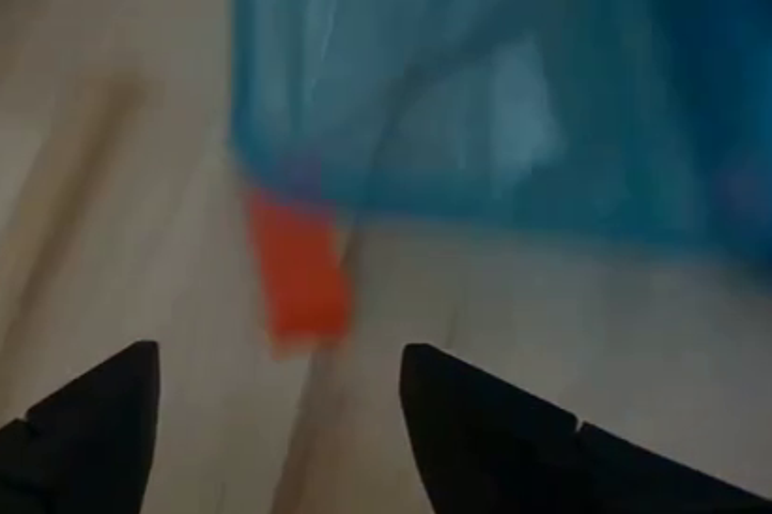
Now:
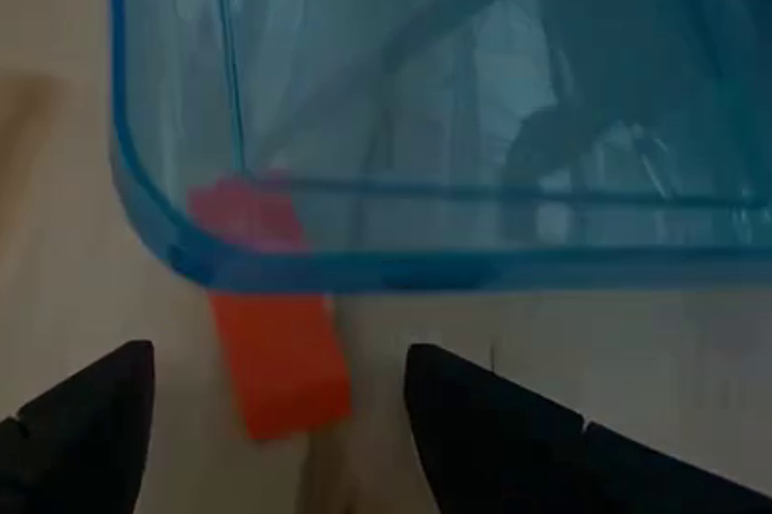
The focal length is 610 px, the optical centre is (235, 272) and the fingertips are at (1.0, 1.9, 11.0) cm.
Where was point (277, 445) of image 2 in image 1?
[292, 347]
